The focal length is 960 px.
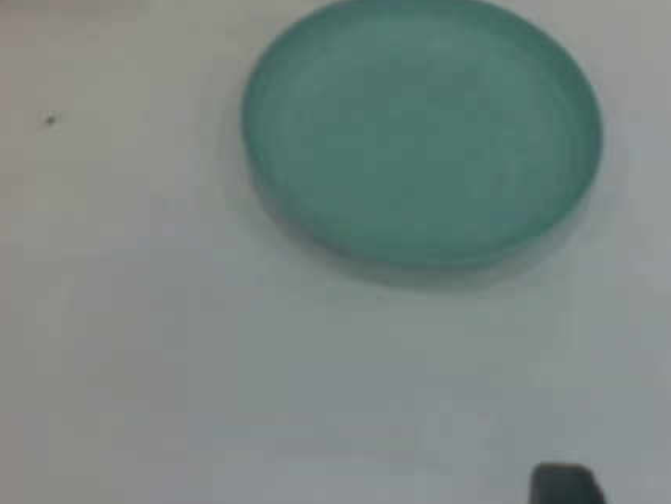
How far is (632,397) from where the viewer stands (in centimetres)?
47.0

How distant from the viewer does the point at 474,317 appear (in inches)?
19.50

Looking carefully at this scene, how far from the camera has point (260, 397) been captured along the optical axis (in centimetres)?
46.9

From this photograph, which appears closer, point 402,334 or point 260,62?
point 402,334

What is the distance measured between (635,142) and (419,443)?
0.765 ft

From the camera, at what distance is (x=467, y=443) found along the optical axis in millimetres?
456

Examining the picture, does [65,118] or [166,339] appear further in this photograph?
[65,118]

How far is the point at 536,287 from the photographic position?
506 mm

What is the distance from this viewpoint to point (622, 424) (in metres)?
0.46

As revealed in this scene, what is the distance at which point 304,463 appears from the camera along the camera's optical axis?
0.45 metres

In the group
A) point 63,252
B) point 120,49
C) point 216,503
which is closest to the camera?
point 216,503

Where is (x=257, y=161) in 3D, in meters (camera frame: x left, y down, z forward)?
(0.043, -0.050, 0.534)

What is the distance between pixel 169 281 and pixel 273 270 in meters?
0.05

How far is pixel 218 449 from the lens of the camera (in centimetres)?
45.4

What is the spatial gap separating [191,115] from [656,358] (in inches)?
11.59

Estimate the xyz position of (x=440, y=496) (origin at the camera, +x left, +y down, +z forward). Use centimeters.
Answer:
(-4.9, 11.4, 44.1)

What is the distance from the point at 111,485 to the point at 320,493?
0.315 ft

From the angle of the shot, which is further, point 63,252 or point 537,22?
point 537,22

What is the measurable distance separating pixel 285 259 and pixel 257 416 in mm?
93

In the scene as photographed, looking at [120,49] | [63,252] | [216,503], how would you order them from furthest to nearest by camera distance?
[120,49] > [63,252] > [216,503]

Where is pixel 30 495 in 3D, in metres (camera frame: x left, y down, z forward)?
(0.138, 0.111, 0.441)

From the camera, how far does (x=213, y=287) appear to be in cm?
50.5

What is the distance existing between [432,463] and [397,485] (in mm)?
20
